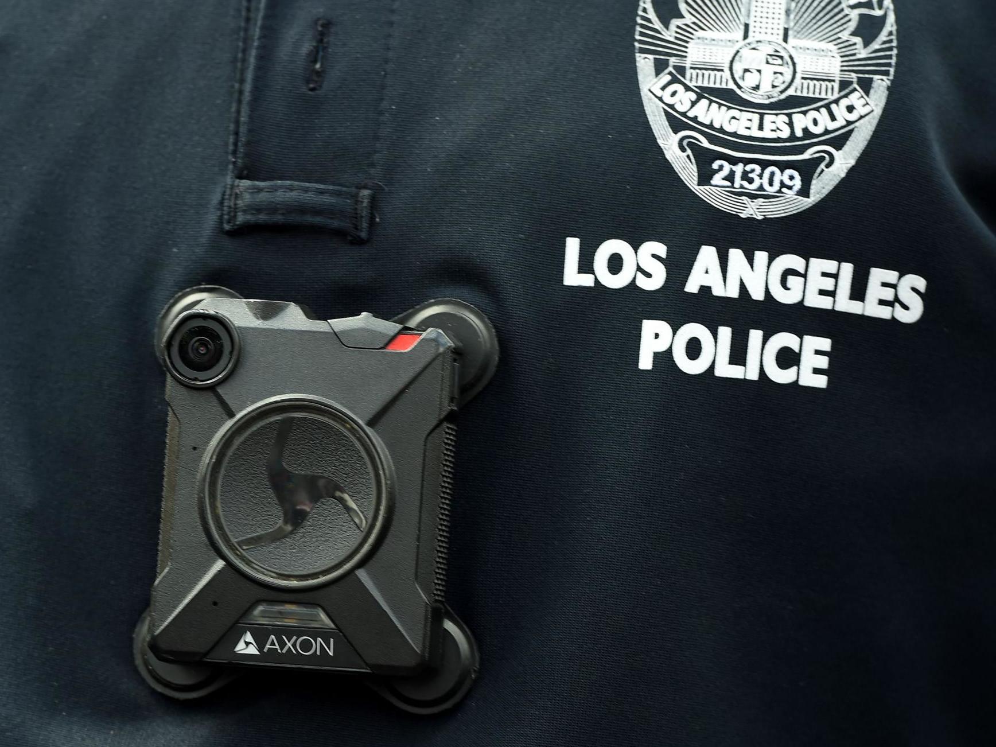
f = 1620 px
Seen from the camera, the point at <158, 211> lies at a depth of 42 cm.
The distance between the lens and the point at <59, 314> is 42 cm.
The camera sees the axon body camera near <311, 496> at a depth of 39 cm.
